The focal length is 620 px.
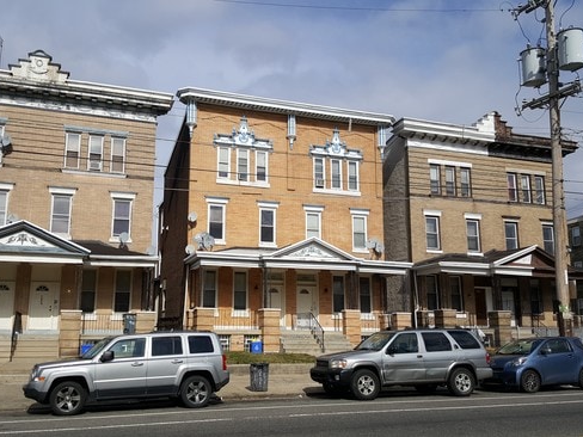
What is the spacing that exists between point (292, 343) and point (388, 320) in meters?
5.05

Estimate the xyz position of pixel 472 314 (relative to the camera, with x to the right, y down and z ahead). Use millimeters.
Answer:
(9021, 4795, 31304)

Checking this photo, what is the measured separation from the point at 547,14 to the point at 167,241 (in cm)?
2134

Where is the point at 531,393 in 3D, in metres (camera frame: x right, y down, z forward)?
(6.51, 4.76, 17.10)

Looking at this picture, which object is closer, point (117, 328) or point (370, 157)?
point (117, 328)

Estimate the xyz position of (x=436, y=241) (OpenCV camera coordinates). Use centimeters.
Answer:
(739, 119, 3196)

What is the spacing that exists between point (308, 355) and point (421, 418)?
11945mm

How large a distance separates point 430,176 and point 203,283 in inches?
521

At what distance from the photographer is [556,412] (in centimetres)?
1290

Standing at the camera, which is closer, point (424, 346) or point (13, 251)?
point (424, 346)

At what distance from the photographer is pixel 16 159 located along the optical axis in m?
25.7

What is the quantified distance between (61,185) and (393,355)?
16.7 meters

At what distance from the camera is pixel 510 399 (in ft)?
50.8

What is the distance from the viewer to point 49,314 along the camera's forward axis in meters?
25.1

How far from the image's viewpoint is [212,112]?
1133 inches

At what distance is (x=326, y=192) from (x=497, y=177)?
10.0 metres

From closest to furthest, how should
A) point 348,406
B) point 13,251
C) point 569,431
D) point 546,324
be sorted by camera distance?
point 569,431 → point 348,406 → point 13,251 → point 546,324

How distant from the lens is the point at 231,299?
27.6 m

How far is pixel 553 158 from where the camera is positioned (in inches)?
862

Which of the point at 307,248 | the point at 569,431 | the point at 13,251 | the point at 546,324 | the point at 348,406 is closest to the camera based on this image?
the point at 569,431

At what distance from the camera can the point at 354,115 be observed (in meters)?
30.9

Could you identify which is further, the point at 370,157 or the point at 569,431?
the point at 370,157

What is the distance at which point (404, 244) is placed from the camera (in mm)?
31631
